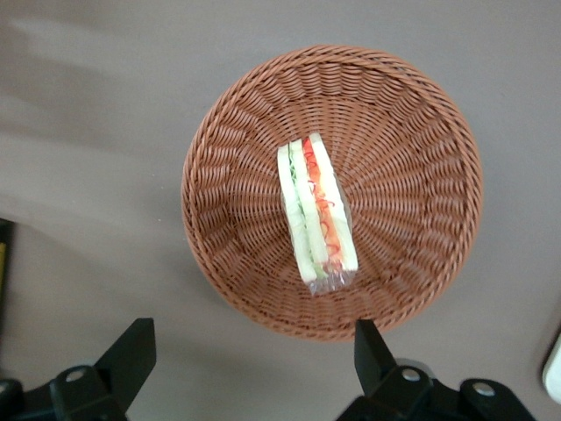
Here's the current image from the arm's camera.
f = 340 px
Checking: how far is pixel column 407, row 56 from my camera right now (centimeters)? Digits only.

35.8

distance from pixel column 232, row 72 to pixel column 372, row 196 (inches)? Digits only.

7.9

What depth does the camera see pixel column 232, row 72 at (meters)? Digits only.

0.368

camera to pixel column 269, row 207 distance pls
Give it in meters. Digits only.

0.377

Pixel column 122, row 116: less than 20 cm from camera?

no

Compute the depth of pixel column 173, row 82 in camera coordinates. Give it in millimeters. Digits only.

372

